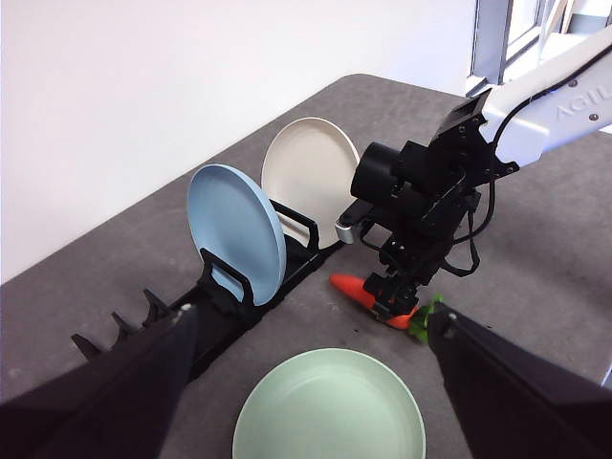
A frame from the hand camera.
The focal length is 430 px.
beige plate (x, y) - (306, 176)
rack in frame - yes
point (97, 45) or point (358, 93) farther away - point (358, 93)
